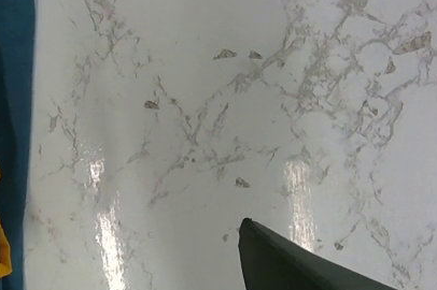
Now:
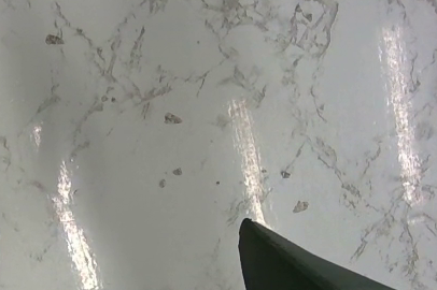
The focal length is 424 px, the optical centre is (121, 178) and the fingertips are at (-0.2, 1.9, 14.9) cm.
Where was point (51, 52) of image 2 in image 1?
[147, 114]
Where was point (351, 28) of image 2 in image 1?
[413, 125]
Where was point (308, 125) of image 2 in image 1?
[365, 205]
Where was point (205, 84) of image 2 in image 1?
[274, 157]
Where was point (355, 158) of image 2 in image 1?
[407, 242]
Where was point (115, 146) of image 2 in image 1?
[189, 200]
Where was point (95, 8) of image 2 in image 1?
[189, 83]
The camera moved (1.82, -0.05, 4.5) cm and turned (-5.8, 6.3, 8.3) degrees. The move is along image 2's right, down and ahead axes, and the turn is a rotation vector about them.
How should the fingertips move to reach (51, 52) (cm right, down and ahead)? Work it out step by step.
Same point in image 1: (147, 114)
Lens distortion: small
With the camera's turn undone = (147, 114) rotated by (5.8, -6.3, -8.3) degrees = (88, 70)
Shift in x = 88 - 51 = 37 px
Pixels from centre = 88 - 121 = -33 px
Depth = (focal length * move right - pixels from centre * move ahead) / shift = (424 * 1.82 - (-33) * 4.5) / 37 = (771.68 - (-148.5)) / 37 = 920.18 / 37 = 24.9 cm
Right of the camera = (x - centre x) * depth / focal length = (51 - 121) * 24.9 / 424 = -4.1 cm
Down from the camera = (y - centre y) * depth / focal length = (52 - 178) * 24.9 / 424 = -7.4 cm
From the fingertips = (right, down, depth) - fingertips = (-4.1, -7.4, 24.9) - (-0.2, 1.9, 14.9) = (-3.9, -9.3, 10.0) cm
Between the fingers? no
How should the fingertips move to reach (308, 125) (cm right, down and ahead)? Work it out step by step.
Same point in image 1: (365, 205)
Lens distortion: small
With the camera's turn undone = (365, 205) rotated by (5.8, -6.3, -8.3) degrees = (305, 131)
Shift in y = 131 - 125 = 6 px, too small to triangulate
Depth by eye ≈ 26.6 cm
Right of the camera = (x - centre x) * depth / focal length = (308 - 121) * 26.6 / 424 = 11.7 cm
Down from the camera = (y - centre y) * depth / focal length = (125 - 178) * 26.6 / 424 = -3.3 cm
From the fingertips = (right, down, depth) - fingertips = (11.7, -3.3, 26.6) - (-0.2, 1.9, 14.9) = (11.9, -5.2, 11.7) cm
Between the fingers? no
